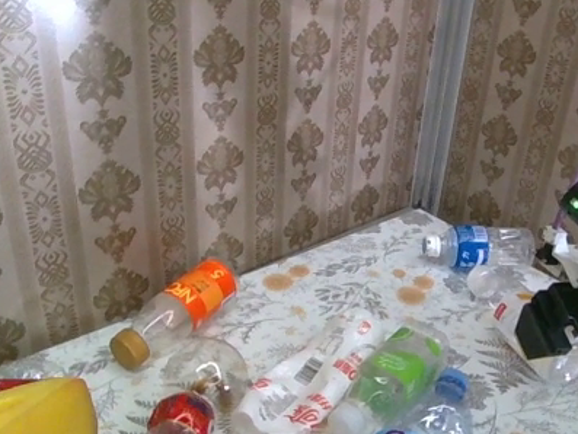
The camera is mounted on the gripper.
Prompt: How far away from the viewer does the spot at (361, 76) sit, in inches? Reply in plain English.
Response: 33 inches, roughly.

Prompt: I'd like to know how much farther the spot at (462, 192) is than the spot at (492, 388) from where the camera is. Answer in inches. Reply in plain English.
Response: Roughly 15 inches farther from the camera.

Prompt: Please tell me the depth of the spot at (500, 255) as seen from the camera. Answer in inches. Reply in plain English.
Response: About 31 inches from the camera.

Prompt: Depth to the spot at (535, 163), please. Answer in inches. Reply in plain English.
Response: The spot at (535, 163) sits about 34 inches away.

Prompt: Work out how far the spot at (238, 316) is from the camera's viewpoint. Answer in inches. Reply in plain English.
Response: About 28 inches.

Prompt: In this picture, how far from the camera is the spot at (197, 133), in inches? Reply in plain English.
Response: That's 27 inches.

